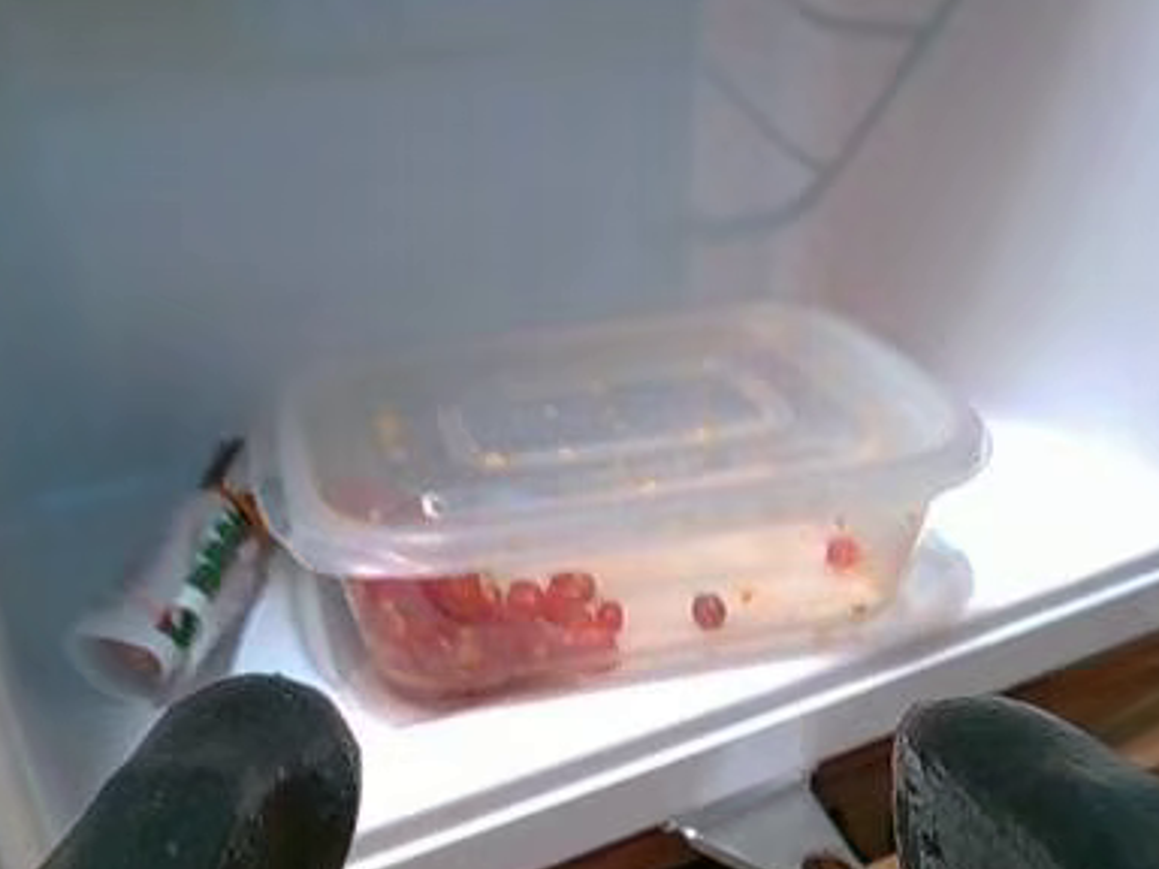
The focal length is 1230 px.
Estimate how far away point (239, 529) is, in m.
0.372
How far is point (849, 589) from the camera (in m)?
0.370
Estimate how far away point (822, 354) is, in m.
0.387
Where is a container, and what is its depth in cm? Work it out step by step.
Position in the image: (680, 487)
Opposite edges: (285, 544), (982, 447)
Size in pixels = √((982 - 285)² + (544 - 447)²) = 704 px
Real size ≈ 19.6 cm
Depth = focal length × real size / size in pixels = 1230 × 19.6 / 704 = 34.2 cm
